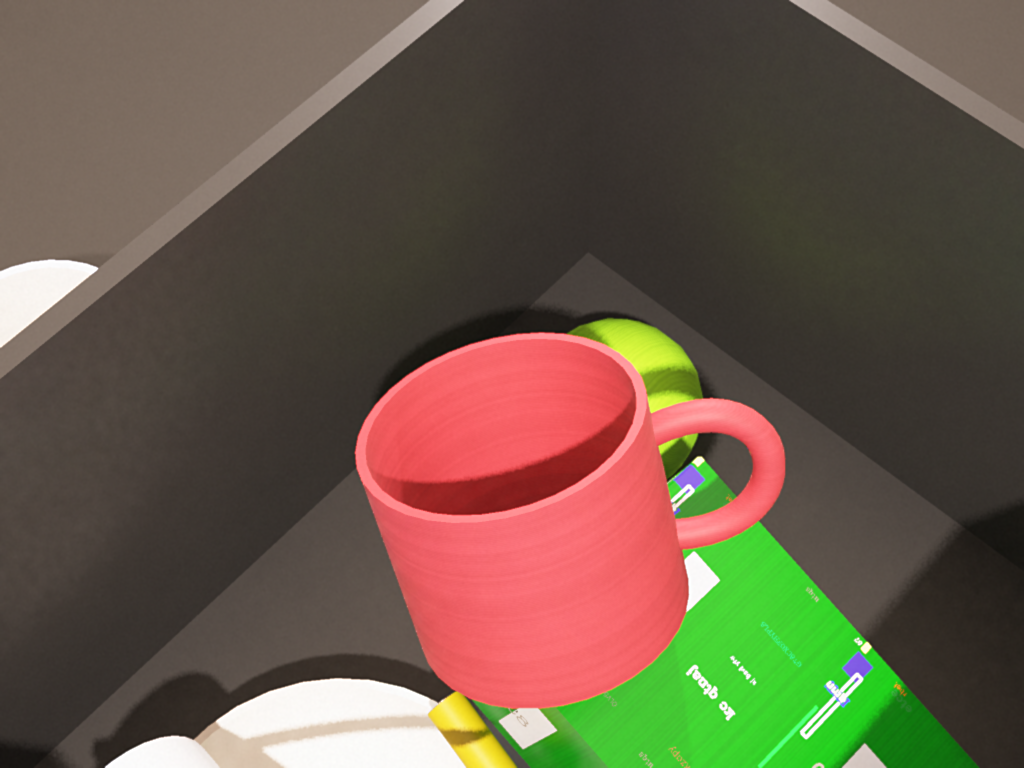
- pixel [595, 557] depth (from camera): 50.0 centimetres
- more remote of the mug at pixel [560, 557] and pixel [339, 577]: pixel [339, 577]
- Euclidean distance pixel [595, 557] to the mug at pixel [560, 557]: 1.1 centimetres
